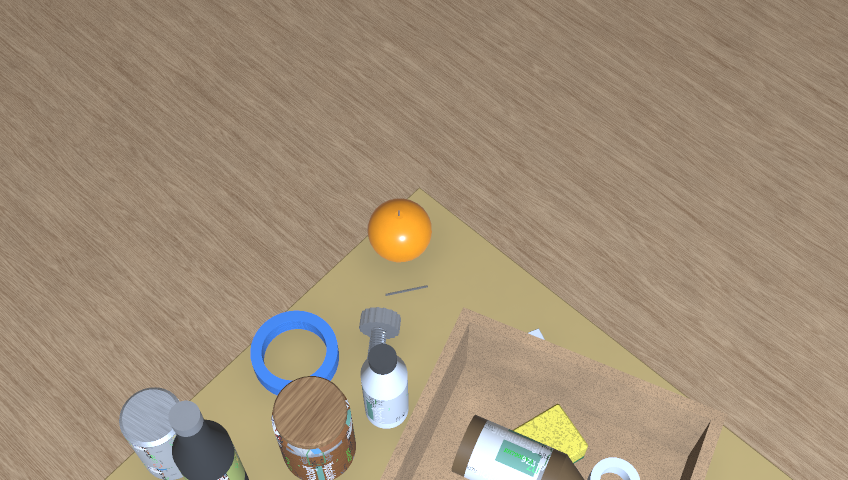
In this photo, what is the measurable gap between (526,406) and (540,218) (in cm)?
93.7

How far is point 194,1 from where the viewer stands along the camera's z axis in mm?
2476

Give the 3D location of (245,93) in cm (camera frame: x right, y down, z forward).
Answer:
(-37.2, -30.6, 235.5)

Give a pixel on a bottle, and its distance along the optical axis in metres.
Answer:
(202, 446), 1.101 metres

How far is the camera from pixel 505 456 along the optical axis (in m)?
1.17

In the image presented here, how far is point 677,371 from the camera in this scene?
80.73 inches

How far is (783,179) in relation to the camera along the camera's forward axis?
225.0 centimetres

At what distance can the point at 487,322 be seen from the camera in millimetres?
1230

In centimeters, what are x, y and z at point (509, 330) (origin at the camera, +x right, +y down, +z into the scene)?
(9.3, 9.8, 122.6)

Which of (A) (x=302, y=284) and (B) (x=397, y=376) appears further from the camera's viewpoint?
(A) (x=302, y=284)

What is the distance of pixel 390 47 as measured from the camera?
7.917 ft

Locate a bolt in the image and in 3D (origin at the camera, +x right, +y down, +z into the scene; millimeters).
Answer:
(379, 325), at (-52, 100, 1318)

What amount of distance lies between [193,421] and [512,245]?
1.20 meters

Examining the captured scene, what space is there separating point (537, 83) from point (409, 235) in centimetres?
109.9

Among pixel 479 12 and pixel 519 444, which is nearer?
pixel 519 444

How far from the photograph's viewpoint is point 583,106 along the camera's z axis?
233.7 cm

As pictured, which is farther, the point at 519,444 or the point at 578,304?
the point at 578,304

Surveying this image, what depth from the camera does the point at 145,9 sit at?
2.46 meters

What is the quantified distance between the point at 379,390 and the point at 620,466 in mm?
264
